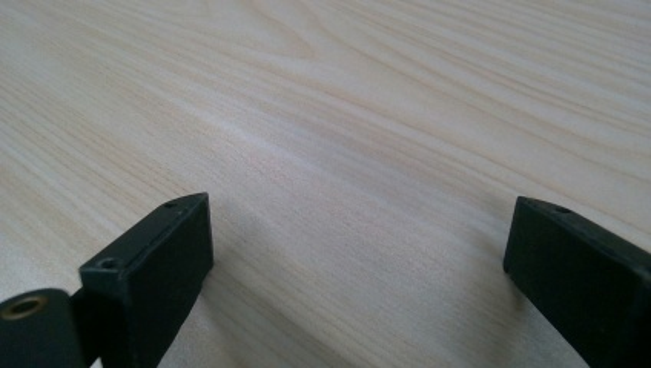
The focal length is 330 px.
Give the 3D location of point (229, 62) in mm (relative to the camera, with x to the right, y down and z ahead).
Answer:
(-40, -52, 140)

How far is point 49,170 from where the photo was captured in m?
0.116

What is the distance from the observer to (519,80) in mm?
135

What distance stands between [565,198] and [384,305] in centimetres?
7.2

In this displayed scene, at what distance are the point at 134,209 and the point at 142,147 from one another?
24mm

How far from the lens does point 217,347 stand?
0.297 ft

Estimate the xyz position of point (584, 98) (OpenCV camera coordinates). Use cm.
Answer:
(10.3, -3.4, 13.1)

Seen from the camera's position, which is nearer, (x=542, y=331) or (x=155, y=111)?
(x=542, y=331)

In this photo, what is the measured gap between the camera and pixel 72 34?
14.9cm

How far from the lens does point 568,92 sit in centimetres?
13.2

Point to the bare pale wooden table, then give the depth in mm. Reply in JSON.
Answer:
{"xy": [346, 115], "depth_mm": 127}

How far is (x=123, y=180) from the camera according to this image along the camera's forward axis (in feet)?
0.376

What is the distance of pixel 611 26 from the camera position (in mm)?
150

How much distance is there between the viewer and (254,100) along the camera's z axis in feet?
0.429

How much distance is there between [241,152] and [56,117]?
76 millimetres

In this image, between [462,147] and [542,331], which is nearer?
[542,331]

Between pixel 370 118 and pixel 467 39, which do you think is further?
pixel 467 39

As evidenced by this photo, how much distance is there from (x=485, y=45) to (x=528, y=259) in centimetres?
10.5
